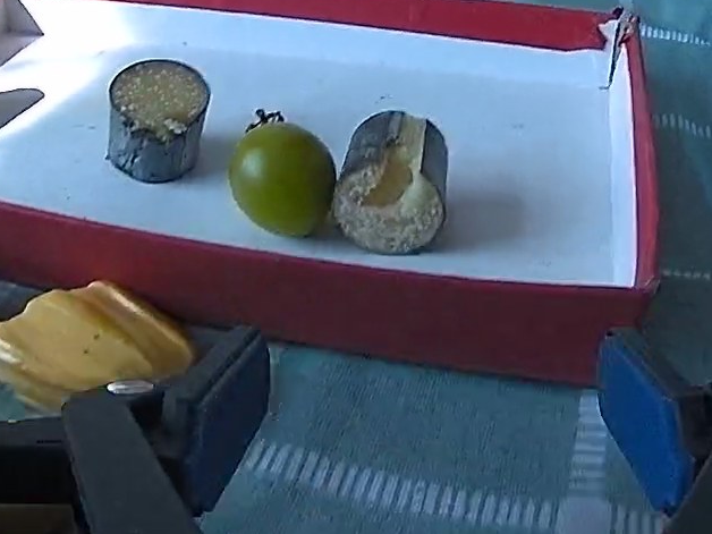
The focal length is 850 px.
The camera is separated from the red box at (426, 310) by 211 mm.
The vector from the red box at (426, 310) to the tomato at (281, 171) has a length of 71 mm.
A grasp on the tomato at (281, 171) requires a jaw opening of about 34 mm.
